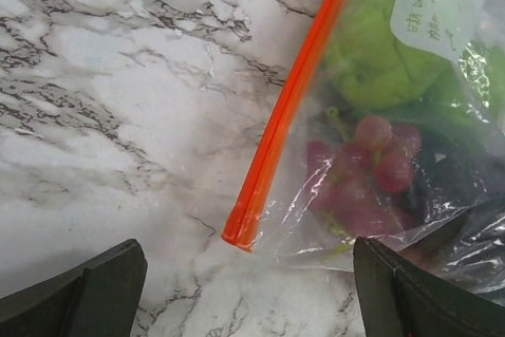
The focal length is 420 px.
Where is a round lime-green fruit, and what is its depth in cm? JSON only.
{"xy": [377, 73], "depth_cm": 21.1}
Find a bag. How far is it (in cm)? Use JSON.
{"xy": [427, 48], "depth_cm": 20.6}
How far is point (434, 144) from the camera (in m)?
0.208
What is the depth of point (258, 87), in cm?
21.7
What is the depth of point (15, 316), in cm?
7.8
